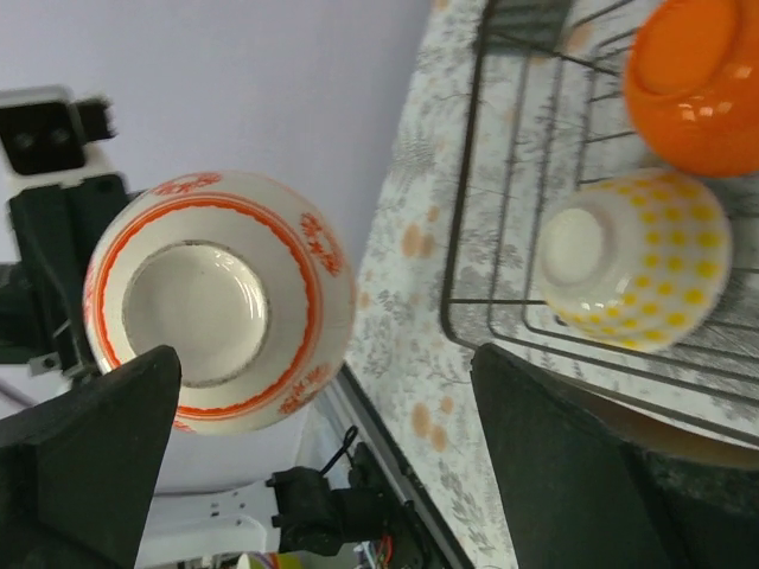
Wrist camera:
- If the hand keeps moving straight where it points, how far until the fingertips are level with the orange bowl at (727, 115)?
- 5.7 inches.
- Should the hand be moved left or right to match up with the orange bowl at (727, 115)?
- Right.
